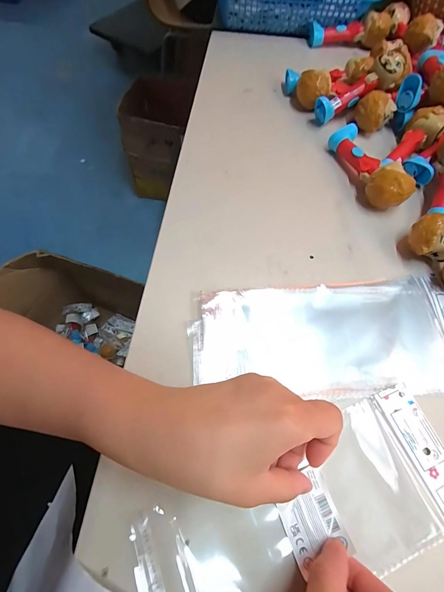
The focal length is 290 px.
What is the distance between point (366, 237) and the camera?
322 millimetres

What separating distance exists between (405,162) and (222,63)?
0.334m

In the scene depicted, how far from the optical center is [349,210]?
0.341 m

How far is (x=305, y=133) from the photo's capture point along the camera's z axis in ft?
1.313

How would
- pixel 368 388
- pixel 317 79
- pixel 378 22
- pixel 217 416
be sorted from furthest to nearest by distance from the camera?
pixel 378 22 > pixel 317 79 > pixel 368 388 > pixel 217 416

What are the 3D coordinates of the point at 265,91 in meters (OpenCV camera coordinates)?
(0.066, -0.307, 0.437)

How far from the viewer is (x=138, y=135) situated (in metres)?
1.036

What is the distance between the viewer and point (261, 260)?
1.010 feet

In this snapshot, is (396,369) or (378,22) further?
(378,22)

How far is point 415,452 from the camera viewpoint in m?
0.228

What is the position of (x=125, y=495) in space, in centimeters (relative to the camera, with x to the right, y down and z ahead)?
(-7.1, 14.7, 21.5)

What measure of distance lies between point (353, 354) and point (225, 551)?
18.1 centimetres

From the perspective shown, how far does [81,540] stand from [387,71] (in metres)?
0.581

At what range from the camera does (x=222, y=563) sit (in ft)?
0.652

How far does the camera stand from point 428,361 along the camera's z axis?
0.839 feet

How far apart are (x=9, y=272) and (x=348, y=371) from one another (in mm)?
793

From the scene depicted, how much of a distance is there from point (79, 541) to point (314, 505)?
16.7 centimetres

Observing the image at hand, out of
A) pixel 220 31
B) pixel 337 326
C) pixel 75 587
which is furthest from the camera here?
pixel 220 31

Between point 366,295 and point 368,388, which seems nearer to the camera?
point 368,388

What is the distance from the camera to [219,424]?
16.7 centimetres

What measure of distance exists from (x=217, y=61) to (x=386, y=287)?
45.7cm

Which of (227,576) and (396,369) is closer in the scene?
(227,576)

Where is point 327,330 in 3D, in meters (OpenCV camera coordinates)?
(0.100, 0.032, 0.274)
